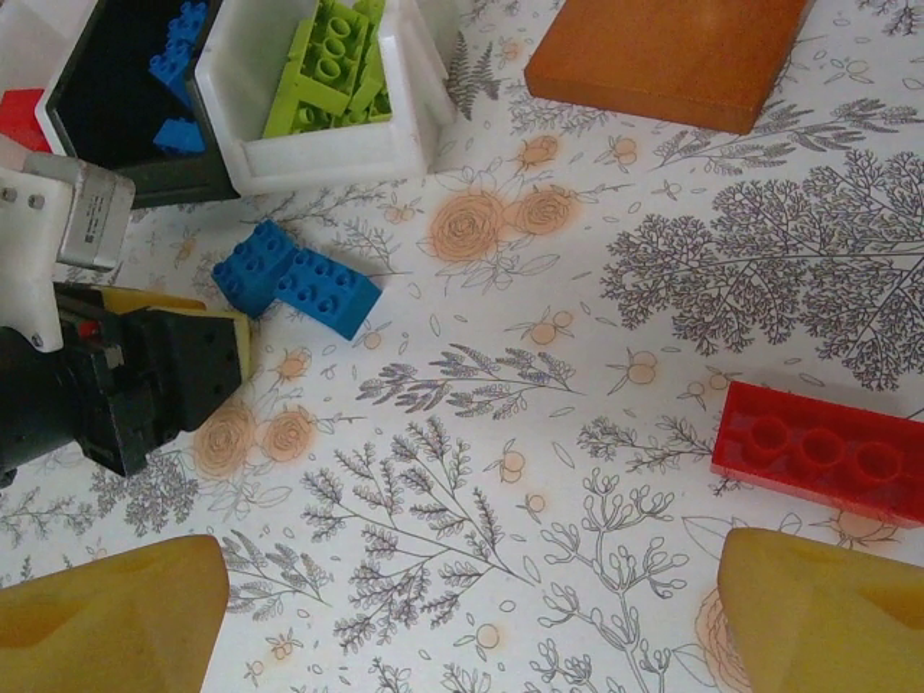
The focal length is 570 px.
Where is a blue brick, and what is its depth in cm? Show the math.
Position in the image: (249, 277)
Edge pixels: (228, 300), (290, 239)
Apparent size = √((290 - 228)² + (300 - 239)²) = 87 px
Real size ≈ 4.9 cm
Distance from the camera = focal length · real size / apparent size = 570 · 4.9 / 87 = 32.1 cm
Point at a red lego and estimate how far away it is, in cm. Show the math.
Position in the image: (845, 458)
Edge pixels: (815, 500), (838, 405)
Apparent size = √((838 - 815)² + (500 - 405)²) = 98 px
Real size ≈ 3.3 cm
Distance from the camera = focal length · real size / apparent size = 570 · 3.3 / 98 = 19.2 cm
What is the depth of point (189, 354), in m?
0.26
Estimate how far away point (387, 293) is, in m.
0.30
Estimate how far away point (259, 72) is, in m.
0.33
